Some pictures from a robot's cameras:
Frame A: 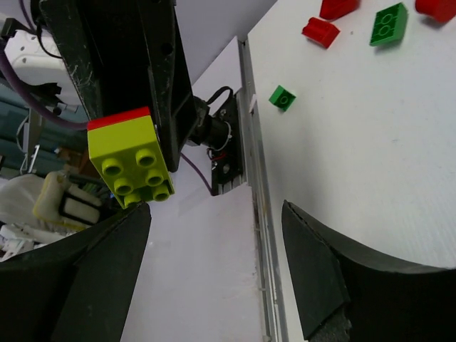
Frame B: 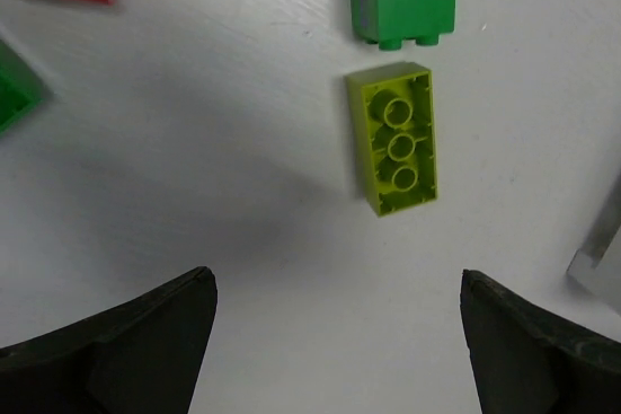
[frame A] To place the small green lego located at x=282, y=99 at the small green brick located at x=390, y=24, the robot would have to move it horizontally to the right in the image.
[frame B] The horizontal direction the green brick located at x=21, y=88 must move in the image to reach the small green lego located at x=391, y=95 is right.
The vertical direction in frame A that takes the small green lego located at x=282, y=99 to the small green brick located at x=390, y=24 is up.
